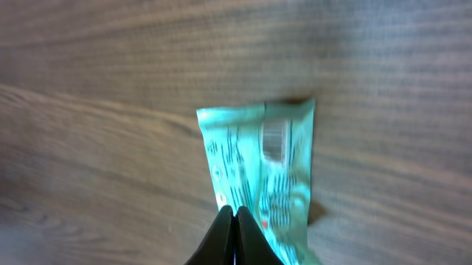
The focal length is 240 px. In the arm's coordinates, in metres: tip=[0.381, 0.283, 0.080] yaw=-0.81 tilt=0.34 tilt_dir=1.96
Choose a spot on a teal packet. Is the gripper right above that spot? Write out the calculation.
Teal packet: at (258, 135)
Going straight down, the gripper lands at: (269, 149)
Error right in the image ≈ -0.008 m
Error up in the image ≈ 0.009 m
Image right, in the arm's axes = (cos(yaw), sin(yaw)) = (cos(-0.81), sin(-0.81)) = (0.689, -0.724)
Image up, in the arm's axes = (-sin(yaw), cos(yaw)) = (0.724, 0.689)
Move = error right · image right + error up · image up = -0.008 · (0.689, -0.724) + 0.009 · (0.724, 0.689) = (0.001, 0.012) m
Target = tip + move = (0.381, 0.283) + (0.001, 0.012) = (0.382, 0.295) m
Length of the move = √(0.001² + 0.012²) = 0.012 m
Lined up (within 0.02 m)? 0.012 < 0.02, so yes
